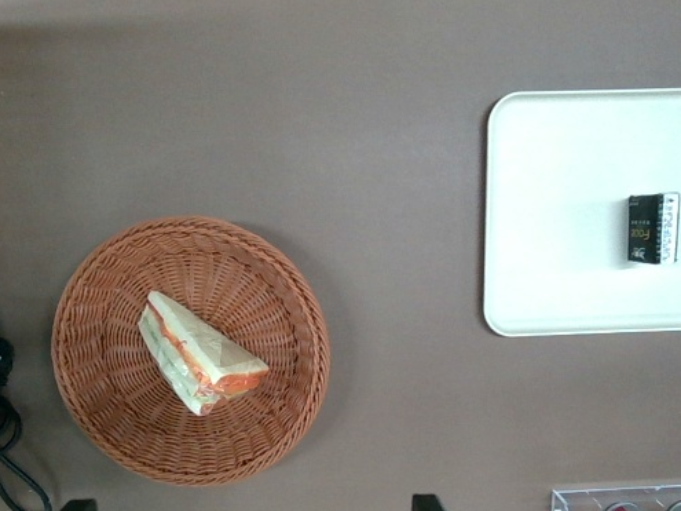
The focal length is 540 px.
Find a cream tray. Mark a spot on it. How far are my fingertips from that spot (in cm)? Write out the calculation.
Where the fingertips would meet: pixel (288, 496), depth ≈ 16.3 cm
Cream tray: pixel (545, 263), depth ≈ 60.6 cm
Ahead = object depth − fingertip depth = 60.6 − 16.3 = 44.3 cm
Right of the fingertips ≈ 25.9 cm
Down from the fingertips ≈ -12.2 cm
Total distance = √(ahead² + right² + down²) = √(44.3² + 25.9² + (-12.2)²) = 52.7 cm
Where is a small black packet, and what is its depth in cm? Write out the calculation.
Position in the image: (652, 227)
Edge pixels: (653, 194), (653, 263)
Span in the image = 263 − 194 = 69 px
True span ≈ 7.2 cm
Distance = focal length × true span / span in the image = 540 × 7.2 / 69 = 56.3 cm
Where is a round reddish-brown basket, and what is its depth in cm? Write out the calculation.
Position in the image: (105, 415)
Edge pixels: (51, 351), (329, 351)
Span in the image = 329 − 51 = 278 px
True span ≈ 29.1 cm
Distance = focal length × true span / span in the image = 540 × 29.1 / 278 = 56.5 cm
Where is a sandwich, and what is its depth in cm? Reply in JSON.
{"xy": [198, 353], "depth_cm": 50.8}
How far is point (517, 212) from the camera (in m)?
0.594
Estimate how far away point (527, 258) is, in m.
0.604
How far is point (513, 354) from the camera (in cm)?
62.9
